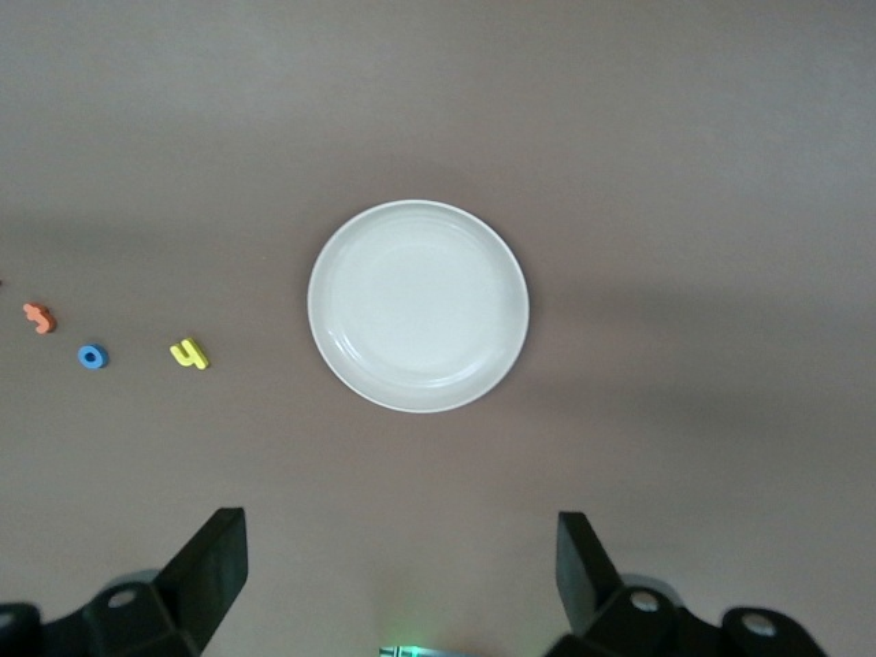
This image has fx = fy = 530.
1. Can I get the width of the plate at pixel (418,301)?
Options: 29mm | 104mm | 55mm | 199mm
199mm
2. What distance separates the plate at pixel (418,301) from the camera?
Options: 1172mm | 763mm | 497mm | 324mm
497mm
